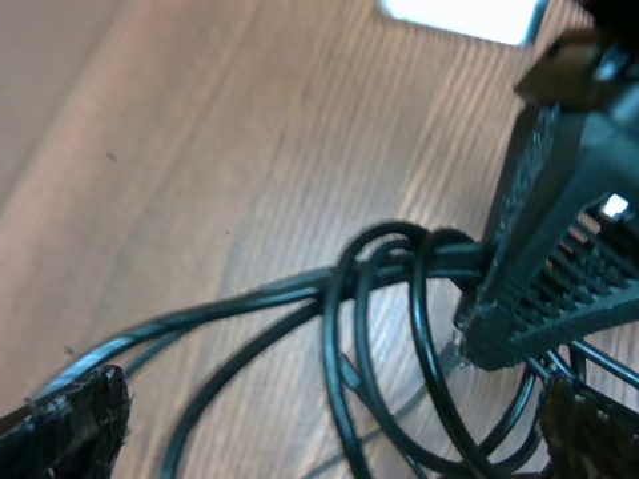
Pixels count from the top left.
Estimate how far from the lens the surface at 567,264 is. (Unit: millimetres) The camera is 116 millimetres from the surface at 567,264.
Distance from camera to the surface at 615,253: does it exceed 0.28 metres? no
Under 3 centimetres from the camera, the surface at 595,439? no
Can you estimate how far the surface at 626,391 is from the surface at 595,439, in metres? They're about 0.246 metres apart.
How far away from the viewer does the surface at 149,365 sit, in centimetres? The camera is 35.4 centimetres from the surface at 149,365.
